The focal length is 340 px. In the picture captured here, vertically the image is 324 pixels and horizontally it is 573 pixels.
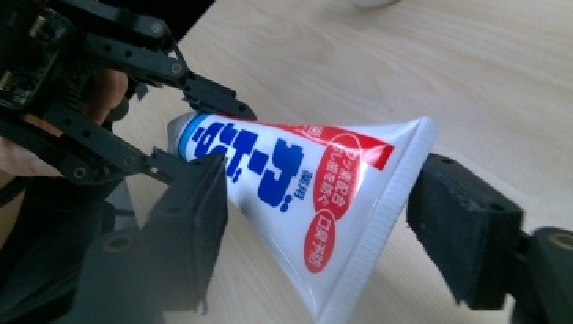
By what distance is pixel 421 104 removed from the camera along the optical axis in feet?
0.743

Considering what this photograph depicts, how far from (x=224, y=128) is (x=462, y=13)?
20.0cm

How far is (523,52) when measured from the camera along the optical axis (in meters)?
0.202

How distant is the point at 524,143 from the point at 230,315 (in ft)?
0.686

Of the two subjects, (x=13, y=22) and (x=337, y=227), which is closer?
(x=337, y=227)

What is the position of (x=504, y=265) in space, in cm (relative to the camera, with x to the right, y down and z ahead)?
(4.7, 2.2, 7.4)

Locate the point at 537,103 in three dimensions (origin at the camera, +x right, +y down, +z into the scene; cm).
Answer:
(13.7, -3.2, 18.5)

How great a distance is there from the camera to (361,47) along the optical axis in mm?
284

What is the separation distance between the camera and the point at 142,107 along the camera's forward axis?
499 millimetres

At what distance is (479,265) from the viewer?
0.074 m

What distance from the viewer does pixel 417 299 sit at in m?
0.175

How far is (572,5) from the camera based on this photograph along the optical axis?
19.8 centimetres

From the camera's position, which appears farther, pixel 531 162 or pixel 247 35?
pixel 247 35

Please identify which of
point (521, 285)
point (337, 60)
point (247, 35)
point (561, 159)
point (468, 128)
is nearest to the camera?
point (521, 285)

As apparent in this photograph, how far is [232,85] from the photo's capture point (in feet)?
1.243

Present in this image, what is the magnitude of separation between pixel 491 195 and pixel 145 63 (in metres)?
0.153

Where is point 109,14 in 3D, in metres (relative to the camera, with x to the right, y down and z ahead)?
(-0.084, -0.070, 0.161)

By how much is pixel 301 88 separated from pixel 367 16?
85mm

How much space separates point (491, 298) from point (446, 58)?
0.639 feet

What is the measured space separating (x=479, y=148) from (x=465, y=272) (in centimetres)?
13.7

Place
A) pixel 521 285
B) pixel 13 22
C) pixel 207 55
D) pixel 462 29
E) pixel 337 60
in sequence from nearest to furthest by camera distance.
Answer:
pixel 521 285, pixel 13 22, pixel 462 29, pixel 337 60, pixel 207 55

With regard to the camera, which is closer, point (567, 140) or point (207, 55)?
point (567, 140)

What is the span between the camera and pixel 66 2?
15.6 centimetres
